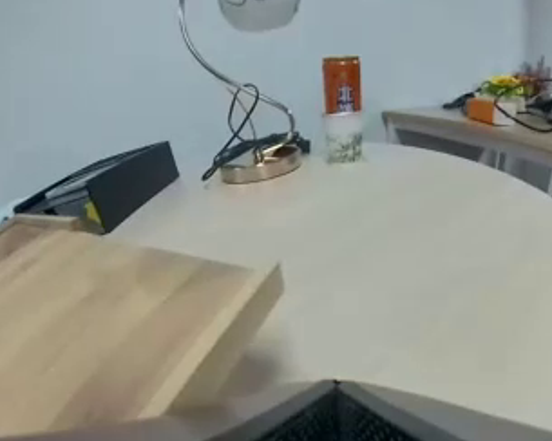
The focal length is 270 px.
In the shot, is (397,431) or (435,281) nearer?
(397,431)

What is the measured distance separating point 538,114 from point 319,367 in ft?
3.792

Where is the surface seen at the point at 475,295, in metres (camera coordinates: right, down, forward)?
(0.133, 0.049, 0.148)

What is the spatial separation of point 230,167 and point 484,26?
182.7cm

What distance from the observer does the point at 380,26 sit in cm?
108.4

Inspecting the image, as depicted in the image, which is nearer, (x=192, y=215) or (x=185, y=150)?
(x=192, y=215)

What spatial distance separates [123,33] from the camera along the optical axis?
828mm

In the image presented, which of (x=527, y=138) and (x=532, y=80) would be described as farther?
(x=532, y=80)

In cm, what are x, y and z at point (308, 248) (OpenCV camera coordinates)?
(2.9, 2.6, 25.0)

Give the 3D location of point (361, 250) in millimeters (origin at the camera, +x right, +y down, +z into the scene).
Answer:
(73, 25, 228)

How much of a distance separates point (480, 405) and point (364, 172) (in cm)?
36.2

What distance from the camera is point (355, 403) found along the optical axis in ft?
0.258

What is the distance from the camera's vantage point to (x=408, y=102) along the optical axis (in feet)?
4.070

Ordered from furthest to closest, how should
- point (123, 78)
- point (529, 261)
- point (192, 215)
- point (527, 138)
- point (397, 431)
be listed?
point (123, 78) > point (527, 138) > point (192, 215) > point (529, 261) > point (397, 431)

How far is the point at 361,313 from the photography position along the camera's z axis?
0.540ft

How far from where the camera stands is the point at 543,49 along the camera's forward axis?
1.186 m

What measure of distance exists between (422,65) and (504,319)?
150.0cm

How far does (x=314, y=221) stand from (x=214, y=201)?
188 millimetres

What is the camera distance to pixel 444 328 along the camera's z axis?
13.4 centimetres

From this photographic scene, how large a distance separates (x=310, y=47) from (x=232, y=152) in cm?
84.7

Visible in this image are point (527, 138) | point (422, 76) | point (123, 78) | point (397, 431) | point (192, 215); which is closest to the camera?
point (397, 431)

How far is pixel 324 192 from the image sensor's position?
0.363m

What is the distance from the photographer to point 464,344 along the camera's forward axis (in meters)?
0.120
